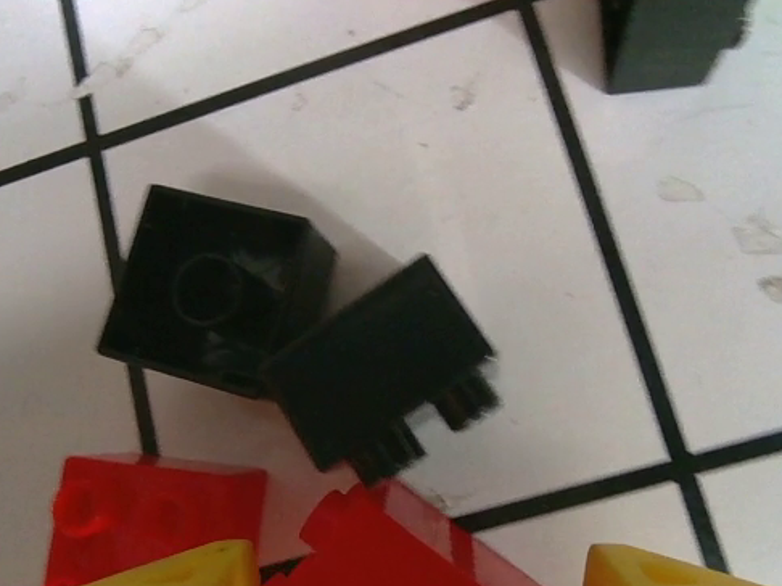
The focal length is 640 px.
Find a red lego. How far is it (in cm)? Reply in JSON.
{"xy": [126, 509], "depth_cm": 10.7}
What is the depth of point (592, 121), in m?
0.13
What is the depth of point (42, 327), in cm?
13.8
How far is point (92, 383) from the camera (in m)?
0.13
